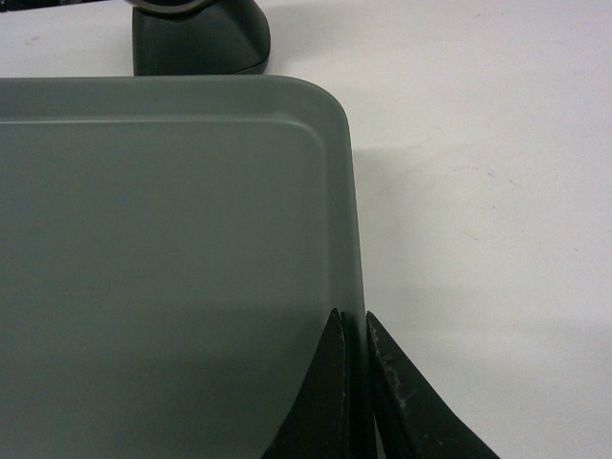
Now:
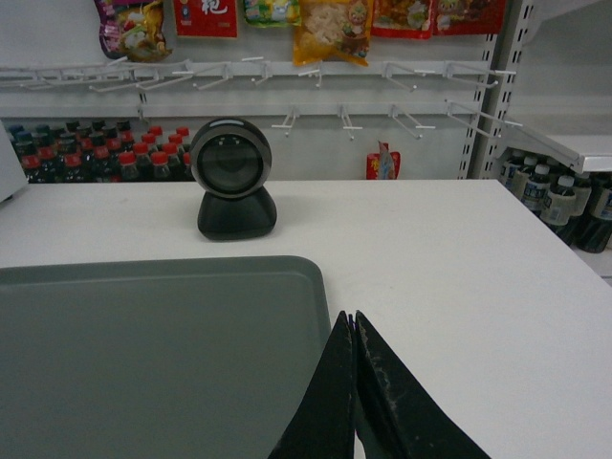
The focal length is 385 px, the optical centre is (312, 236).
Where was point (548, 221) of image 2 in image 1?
out of view
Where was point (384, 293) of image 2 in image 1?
[478, 186]
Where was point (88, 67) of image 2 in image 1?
out of view
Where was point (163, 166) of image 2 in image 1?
out of view
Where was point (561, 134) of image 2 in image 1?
out of view
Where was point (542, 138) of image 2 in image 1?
out of view
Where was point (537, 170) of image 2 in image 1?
out of view
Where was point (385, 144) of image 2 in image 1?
out of view
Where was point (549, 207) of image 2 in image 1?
out of view
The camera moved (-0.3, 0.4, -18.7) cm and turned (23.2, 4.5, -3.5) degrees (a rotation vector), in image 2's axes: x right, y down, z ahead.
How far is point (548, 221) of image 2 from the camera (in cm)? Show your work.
Match in image 1: out of view, so can't triangulate
Depth ≈ 93.4 cm
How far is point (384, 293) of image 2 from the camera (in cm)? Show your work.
Match in image 1: (478, 186)
Lens distortion: small
Corrected for the turn = (478, 186) rotated by (-23.2, -4.5, 3.5) degrees = (446, 354)
Shift in x = 446 - 384 = 62 px
Pixels from centre = 446 - 312 = 134 px
Depth = (focal length × move right - pixels from centre × move ahead) / shift = (385 × (-0.3) - 134 × (-18.7)) / 62 = (-115.5 - (-2505.8)) / 62 = 2390.3 / 62 = 38.6 cm
